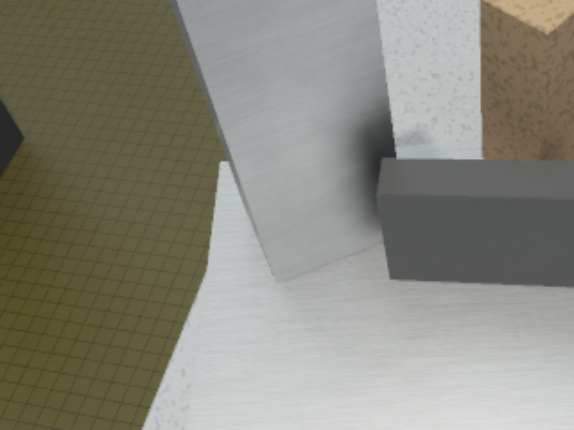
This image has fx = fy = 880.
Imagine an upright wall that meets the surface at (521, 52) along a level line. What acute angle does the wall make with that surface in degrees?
0
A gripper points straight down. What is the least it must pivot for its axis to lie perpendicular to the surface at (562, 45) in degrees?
90
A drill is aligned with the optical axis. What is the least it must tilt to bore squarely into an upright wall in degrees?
50
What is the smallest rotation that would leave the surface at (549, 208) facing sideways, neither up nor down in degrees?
1
